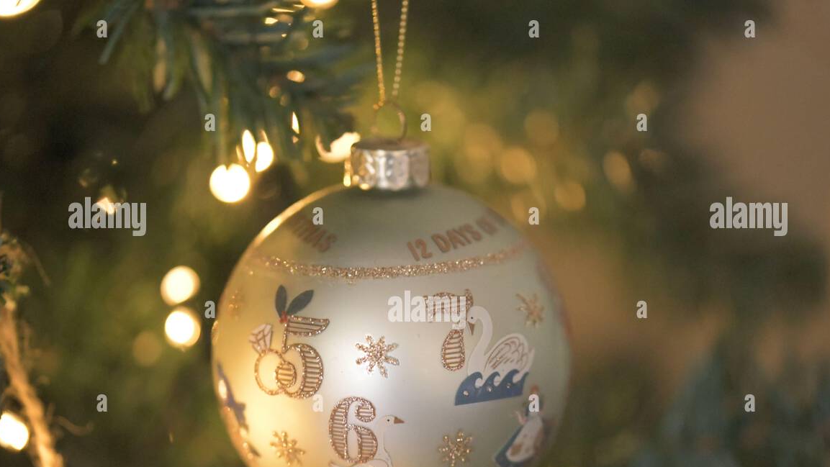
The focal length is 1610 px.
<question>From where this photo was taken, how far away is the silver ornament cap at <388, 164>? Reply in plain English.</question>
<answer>Somewhere near 366 mm.</answer>
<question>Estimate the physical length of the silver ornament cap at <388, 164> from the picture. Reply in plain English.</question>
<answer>Maybe 19 mm.</answer>
